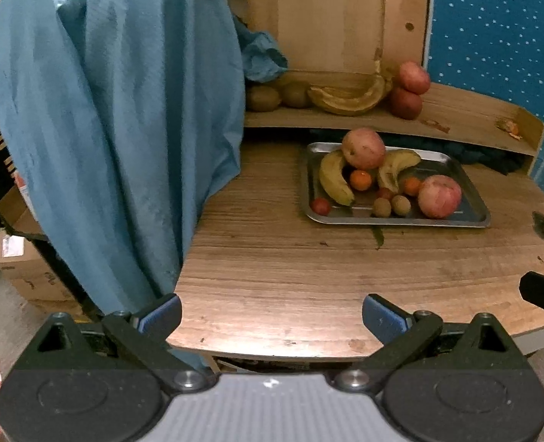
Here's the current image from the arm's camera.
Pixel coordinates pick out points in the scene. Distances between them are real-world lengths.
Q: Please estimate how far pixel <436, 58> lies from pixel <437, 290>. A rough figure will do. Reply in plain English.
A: It's about 47 cm.
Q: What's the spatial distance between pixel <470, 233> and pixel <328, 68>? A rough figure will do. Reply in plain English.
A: Looks like 39 cm.
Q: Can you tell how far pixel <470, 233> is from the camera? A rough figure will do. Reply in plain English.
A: Somewhere near 33 cm.
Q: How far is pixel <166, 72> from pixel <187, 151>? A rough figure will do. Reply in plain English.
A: roughly 10 cm
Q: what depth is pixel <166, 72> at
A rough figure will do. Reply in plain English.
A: Its depth is about 25 cm.
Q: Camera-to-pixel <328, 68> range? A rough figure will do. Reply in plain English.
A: I'd estimate 49 cm.
